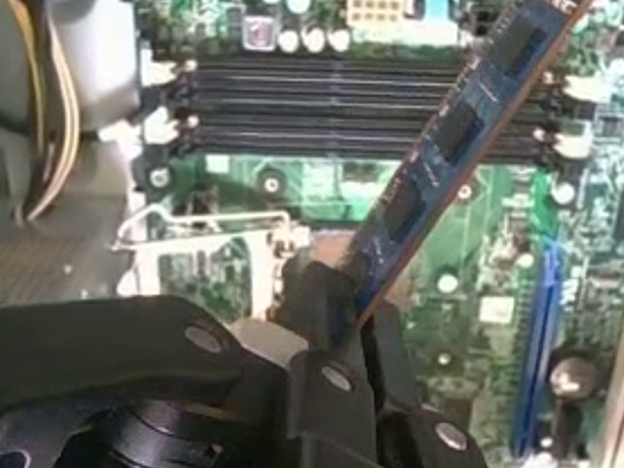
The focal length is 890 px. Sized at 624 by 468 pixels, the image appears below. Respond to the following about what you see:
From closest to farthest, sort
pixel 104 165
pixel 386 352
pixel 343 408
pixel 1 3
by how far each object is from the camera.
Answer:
1. pixel 343 408
2. pixel 386 352
3. pixel 1 3
4. pixel 104 165

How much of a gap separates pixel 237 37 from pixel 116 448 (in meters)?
0.245

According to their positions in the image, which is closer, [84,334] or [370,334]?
[84,334]

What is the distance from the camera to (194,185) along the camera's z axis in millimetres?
350

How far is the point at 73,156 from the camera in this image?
34.1cm

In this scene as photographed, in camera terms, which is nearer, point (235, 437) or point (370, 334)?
point (235, 437)

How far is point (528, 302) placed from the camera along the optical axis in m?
0.369

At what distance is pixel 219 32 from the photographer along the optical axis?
329mm

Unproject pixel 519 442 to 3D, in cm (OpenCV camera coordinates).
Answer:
(9.2, 9.2, 38.7)

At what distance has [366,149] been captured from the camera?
1.115ft

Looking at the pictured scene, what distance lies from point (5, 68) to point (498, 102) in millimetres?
252

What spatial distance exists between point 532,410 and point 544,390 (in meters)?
0.010

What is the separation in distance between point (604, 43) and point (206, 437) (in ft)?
0.868

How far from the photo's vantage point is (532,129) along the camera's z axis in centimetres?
33.6

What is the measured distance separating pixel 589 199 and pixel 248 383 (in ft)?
0.859

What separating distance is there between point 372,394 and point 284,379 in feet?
0.041

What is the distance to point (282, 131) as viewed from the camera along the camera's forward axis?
0.338m

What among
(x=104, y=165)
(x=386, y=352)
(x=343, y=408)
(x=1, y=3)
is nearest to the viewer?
(x=343, y=408)

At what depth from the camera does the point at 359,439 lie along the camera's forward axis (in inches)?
4.28

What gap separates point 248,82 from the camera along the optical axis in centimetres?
33.0

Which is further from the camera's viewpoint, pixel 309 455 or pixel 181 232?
pixel 181 232

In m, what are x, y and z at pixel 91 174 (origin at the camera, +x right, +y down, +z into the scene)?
(-0.088, -0.023, 0.362)

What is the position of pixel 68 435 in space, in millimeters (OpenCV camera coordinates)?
(-26, 22, 94)
